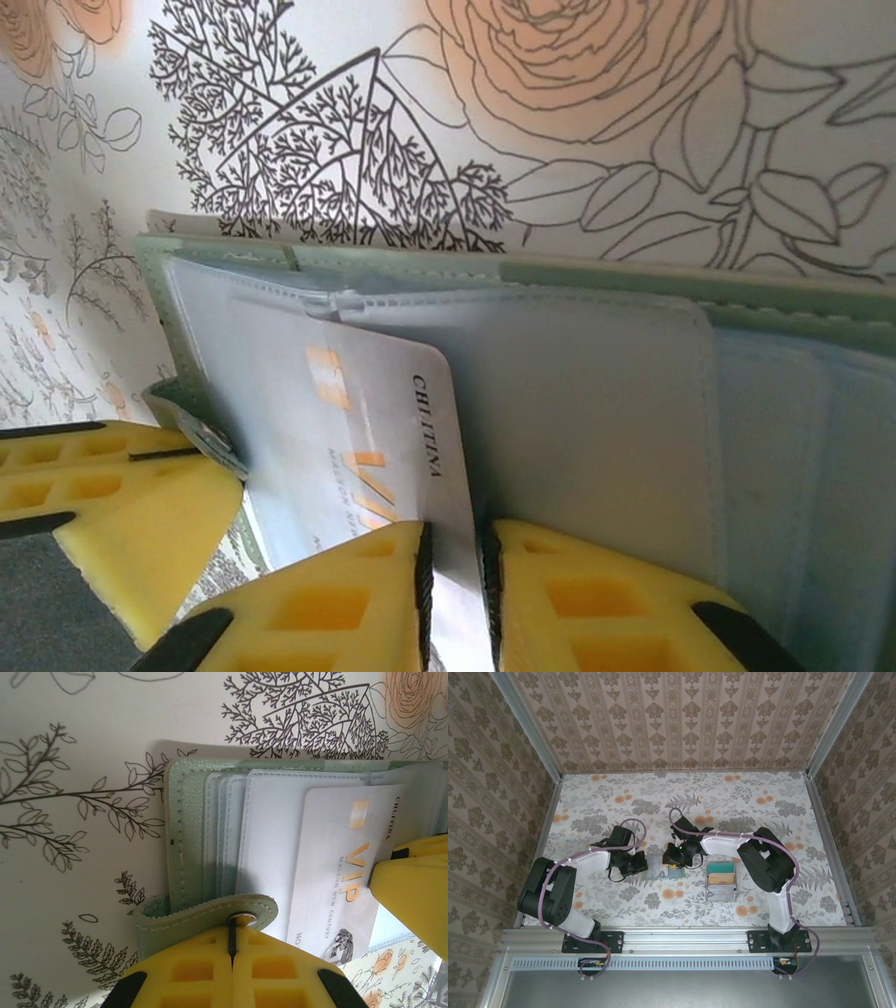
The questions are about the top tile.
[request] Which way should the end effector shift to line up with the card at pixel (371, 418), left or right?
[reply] left
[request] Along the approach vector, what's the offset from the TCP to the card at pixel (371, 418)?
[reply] 0.9 centimetres
